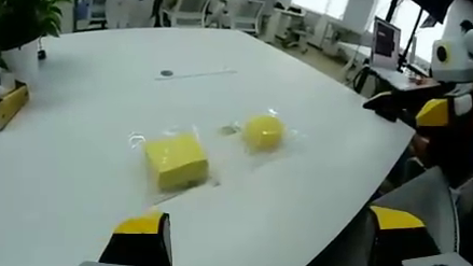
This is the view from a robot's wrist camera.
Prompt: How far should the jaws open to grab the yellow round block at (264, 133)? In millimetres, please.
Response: 85 millimetres

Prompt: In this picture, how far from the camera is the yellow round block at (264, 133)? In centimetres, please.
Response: 43.6 centimetres

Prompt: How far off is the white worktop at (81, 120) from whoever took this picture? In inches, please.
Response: 13.7 inches

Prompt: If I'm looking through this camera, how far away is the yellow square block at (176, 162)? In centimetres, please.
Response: 30.6 centimetres

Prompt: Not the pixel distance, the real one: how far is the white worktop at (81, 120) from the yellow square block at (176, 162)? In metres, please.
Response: 0.256 metres

